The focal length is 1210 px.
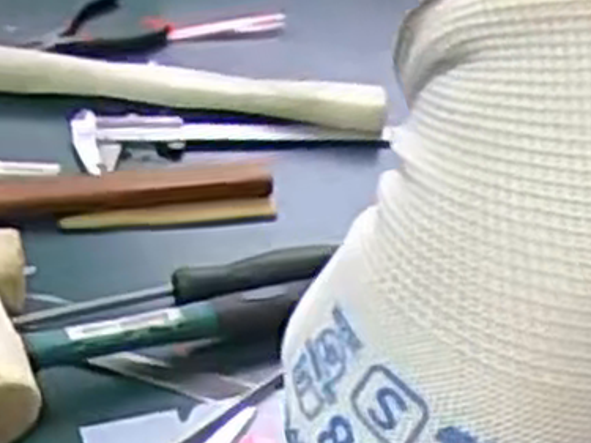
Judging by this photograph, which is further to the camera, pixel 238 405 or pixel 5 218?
pixel 5 218

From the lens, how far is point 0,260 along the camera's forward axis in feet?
2.105

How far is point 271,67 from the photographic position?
0.936 meters

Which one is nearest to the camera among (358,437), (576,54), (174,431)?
(576,54)

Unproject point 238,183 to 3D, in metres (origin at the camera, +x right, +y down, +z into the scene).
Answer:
(-0.035, -0.023, 0.745)

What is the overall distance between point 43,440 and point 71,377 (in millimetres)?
39

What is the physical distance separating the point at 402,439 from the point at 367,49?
0.768m

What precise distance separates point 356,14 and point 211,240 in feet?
0.965

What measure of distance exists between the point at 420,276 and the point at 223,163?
570 millimetres

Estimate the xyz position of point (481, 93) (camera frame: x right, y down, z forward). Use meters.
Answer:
(0.030, -0.021, 0.195)

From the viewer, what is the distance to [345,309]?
21.5cm

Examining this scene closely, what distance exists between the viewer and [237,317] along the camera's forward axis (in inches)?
24.92

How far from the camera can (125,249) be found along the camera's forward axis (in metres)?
0.718

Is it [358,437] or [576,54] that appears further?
[358,437]

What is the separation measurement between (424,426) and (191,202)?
538 mm

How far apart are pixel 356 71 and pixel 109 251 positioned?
31.9cm

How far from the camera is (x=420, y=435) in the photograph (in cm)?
19.7

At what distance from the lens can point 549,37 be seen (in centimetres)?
18.6

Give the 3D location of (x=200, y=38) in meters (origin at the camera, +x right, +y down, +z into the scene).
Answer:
(-0.070, -0.136, 0.899)

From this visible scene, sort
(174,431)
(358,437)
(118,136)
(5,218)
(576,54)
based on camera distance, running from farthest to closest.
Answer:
1. (118,136)
2. (5,218)
3. (174,431)
4. (358,437)
5. (576,54)

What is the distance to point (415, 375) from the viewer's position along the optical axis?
0.198m

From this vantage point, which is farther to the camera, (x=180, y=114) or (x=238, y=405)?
(x=180, y=114)

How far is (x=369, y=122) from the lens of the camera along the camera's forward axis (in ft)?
2.687
